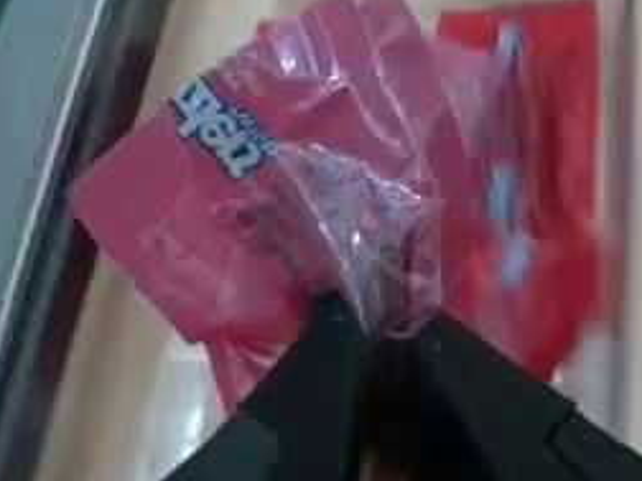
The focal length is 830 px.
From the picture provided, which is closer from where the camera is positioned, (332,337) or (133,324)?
(332,337)

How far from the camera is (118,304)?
31.4 cm

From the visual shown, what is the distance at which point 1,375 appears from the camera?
0.30 m

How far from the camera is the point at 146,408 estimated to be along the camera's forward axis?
0.968 ft

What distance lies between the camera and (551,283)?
0.26 m

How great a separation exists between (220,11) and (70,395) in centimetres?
16.9

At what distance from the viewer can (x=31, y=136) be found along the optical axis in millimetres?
356

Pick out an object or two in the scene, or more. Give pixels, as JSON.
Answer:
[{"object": "red candies", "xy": [541, 202]}, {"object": "red wrapper", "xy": [363, 276]}, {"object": "red wrapped candy", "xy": [278, 184]}]

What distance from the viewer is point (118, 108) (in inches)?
13.33

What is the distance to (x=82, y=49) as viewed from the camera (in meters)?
0.34

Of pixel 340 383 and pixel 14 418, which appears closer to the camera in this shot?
pixel 340 383

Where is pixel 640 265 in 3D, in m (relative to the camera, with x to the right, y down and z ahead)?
(0.098, 0.008, 0.256)

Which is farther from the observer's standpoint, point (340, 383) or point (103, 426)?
point (103, 426)

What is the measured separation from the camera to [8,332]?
304 millimetres

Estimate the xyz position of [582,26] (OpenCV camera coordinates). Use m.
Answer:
(0.090, -0.074, 0.282)

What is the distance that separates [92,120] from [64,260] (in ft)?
0.20

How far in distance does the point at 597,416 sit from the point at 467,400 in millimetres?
184

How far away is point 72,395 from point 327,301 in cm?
22.6
